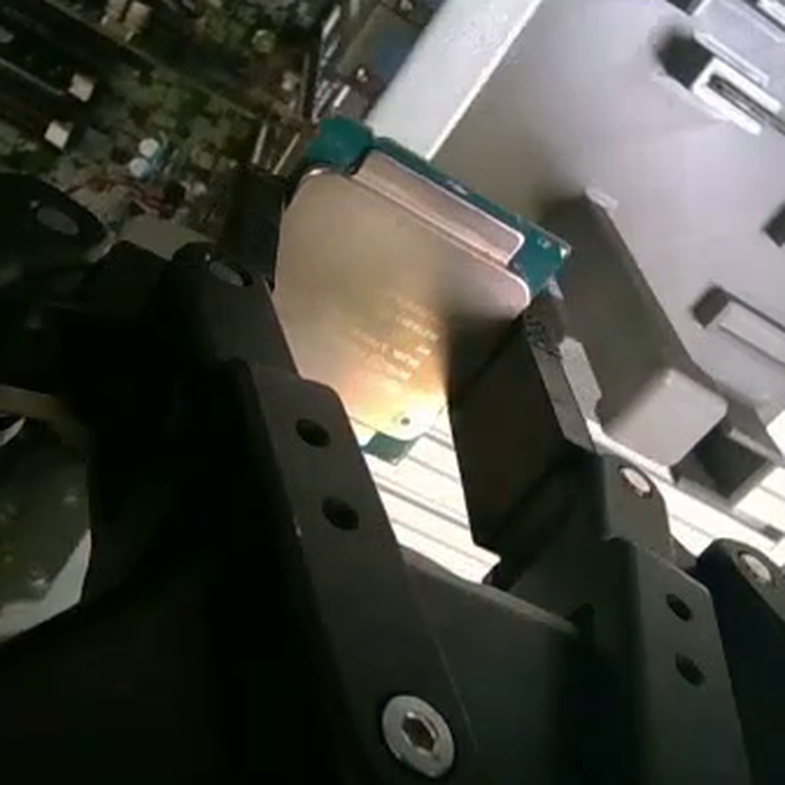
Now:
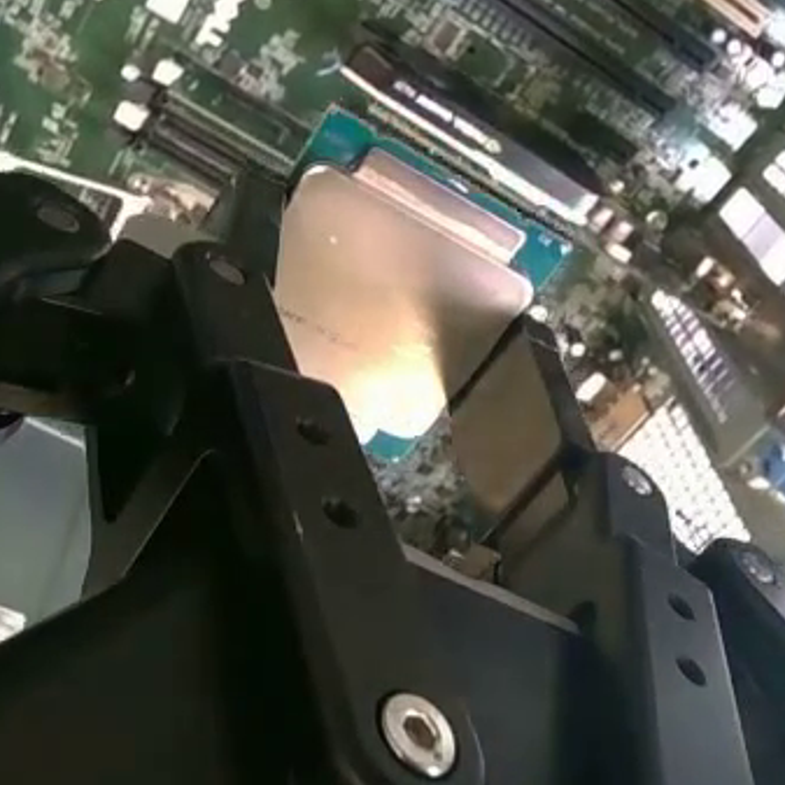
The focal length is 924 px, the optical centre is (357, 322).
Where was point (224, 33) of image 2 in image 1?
out of view
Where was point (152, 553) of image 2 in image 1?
on the gripper
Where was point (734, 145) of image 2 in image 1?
out of view
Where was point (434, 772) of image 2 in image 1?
on the gripper
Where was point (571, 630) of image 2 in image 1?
on the gripper
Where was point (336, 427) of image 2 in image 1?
on the gripper
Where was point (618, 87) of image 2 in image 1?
out of view
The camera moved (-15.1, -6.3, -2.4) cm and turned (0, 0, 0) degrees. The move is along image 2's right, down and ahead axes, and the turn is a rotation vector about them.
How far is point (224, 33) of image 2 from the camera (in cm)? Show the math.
In image 1: out of view, so can't triangulate
Depth ≈ 32.2 cm
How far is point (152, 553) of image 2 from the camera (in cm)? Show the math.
In image 1: it moves with the camera, so can't triangulate
Depth ≈ 8.2 cm
